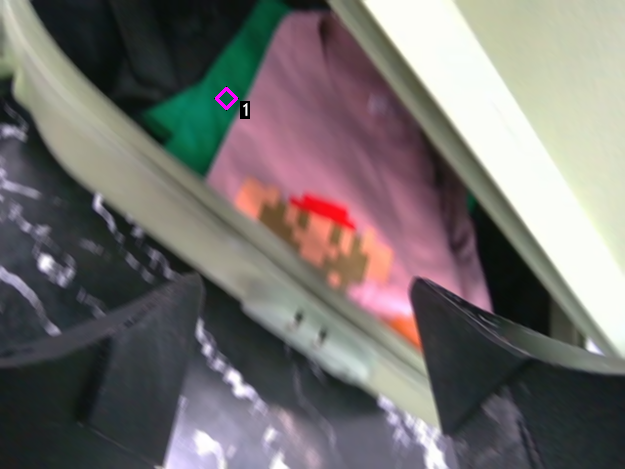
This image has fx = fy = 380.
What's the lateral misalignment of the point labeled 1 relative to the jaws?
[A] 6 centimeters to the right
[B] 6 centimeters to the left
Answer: B
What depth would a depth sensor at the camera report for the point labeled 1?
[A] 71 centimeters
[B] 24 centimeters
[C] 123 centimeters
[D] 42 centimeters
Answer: B
